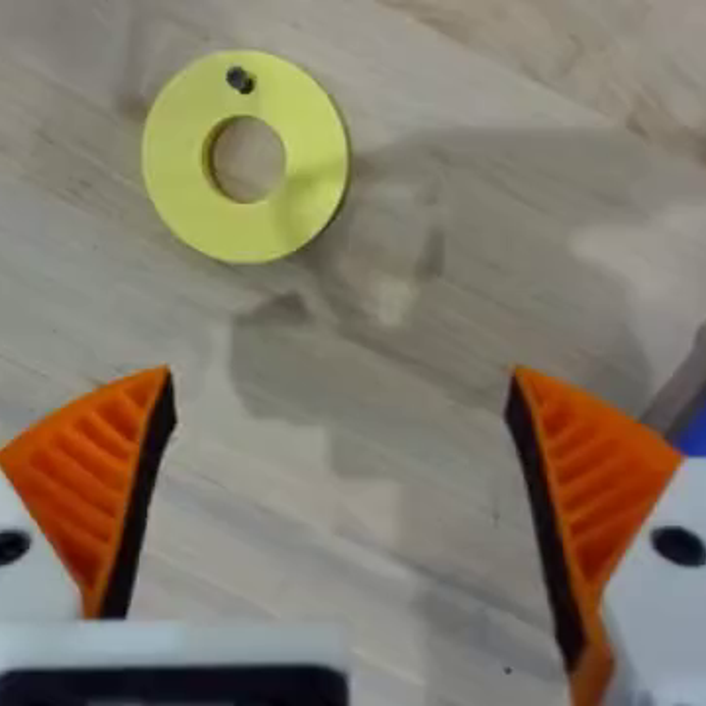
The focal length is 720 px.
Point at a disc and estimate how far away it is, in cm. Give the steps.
Location: (248, 157)
Edges: (246, 51), (246, 261)
Size in the image = 261 − 51 = 210 px
Actual size ≈ 8.7 cm
Depth = focal length × actual size ÷ size in the image = 720 × 8.7 ÷ 210 = 29.8 cm
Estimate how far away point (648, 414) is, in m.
0.337
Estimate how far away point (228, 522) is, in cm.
36.3
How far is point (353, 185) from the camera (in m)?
0.322
